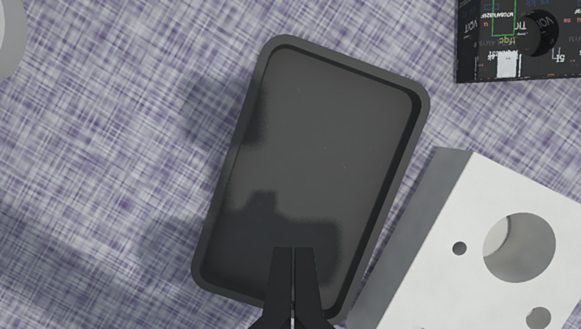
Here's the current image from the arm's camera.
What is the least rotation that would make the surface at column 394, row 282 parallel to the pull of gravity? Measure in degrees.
0°
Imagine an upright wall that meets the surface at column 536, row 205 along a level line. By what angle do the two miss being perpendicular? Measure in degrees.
0°
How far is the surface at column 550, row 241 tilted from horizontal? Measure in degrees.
90°
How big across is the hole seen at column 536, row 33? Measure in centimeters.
2.8 centimeters
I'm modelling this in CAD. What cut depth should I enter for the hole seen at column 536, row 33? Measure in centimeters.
1.3 centimeters
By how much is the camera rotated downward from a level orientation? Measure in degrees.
82°
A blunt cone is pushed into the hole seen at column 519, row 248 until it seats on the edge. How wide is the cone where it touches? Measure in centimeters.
4.7 centimeters
